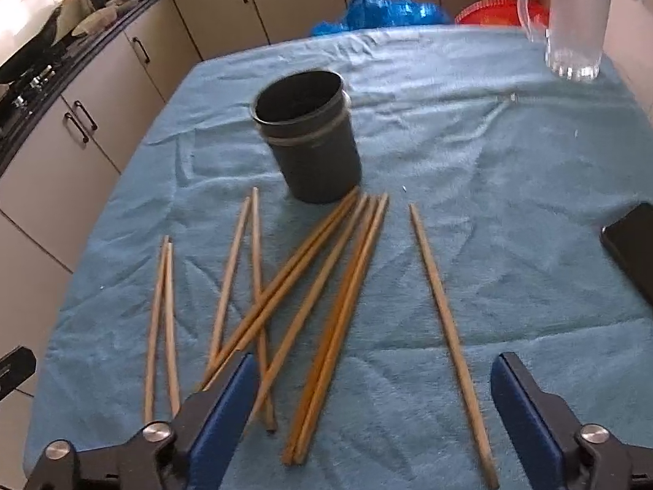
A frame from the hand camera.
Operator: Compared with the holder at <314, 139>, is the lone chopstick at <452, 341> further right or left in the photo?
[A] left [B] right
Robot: B
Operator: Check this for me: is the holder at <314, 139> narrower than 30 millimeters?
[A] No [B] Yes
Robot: A
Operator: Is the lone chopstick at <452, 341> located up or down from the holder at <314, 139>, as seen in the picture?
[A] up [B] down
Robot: B
